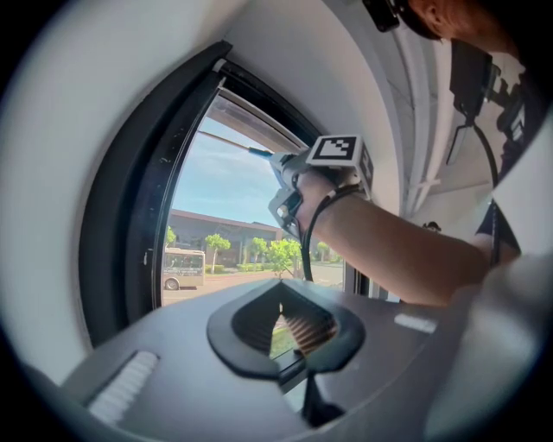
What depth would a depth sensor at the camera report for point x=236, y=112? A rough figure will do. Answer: 324 mm.
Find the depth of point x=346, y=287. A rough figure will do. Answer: 584 mm.
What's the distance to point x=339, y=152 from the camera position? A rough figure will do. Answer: 140 mm.
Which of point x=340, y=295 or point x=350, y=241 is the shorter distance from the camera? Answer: Point x=340, y=295.
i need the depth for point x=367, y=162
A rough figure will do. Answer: 144 mm.
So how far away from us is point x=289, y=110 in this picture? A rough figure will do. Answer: 304 mm.
